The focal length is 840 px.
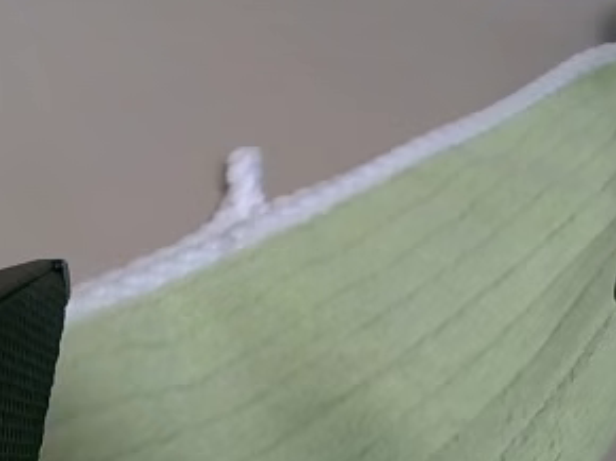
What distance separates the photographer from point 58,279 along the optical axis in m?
0.098

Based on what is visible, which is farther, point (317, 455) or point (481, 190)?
point (481, 190)

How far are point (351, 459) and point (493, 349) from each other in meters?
0.055

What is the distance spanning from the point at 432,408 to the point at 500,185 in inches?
4.00

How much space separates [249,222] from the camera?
22.3 cm

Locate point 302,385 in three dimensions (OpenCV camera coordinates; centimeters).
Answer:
(-0.1, 3.3, 18.2)

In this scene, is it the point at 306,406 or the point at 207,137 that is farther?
the point at 207,137

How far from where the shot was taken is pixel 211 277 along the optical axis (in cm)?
19.8

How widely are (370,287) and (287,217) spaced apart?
0.031 metres

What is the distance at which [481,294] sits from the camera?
8.75 inches

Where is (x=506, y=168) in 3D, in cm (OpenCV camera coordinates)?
(6.4, -2.0, 27.5)

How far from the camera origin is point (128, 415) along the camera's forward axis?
16.1cm

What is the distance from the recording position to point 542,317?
0.222 m

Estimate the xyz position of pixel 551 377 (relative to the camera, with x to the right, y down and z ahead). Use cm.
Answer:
(5.8, 3.5, 20.6)

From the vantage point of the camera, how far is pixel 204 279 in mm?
198

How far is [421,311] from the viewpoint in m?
0.211

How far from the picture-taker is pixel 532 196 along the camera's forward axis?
0.266m

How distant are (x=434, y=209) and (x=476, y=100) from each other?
0.092m

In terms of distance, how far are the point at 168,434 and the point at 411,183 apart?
0.122 meters

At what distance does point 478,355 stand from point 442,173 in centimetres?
7.7
